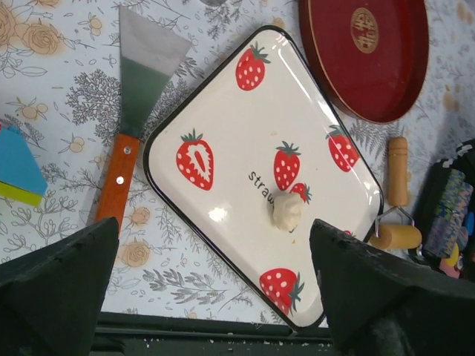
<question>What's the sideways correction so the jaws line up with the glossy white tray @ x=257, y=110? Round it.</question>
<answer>0.05 m to the right</answer>
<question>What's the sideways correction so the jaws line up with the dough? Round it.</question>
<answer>0.09 m to the right</answer>
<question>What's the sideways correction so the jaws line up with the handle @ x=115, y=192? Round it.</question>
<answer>0.09 m to the left</answer>
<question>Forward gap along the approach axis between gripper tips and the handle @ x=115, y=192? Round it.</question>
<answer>0.10 m</answer>
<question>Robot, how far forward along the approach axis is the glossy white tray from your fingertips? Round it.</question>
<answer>0.24 m</answer>
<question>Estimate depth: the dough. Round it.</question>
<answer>0.39 m</answer>
